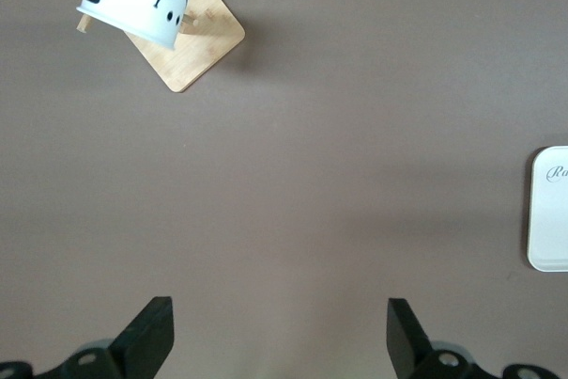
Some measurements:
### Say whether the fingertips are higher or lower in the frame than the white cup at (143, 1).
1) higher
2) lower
2) lower

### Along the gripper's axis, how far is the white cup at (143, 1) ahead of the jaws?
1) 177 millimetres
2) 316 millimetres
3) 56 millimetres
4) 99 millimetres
1) 177 millimetres

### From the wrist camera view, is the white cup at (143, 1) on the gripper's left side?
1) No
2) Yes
2) Yes

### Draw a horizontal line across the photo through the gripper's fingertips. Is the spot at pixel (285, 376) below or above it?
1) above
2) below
2) below

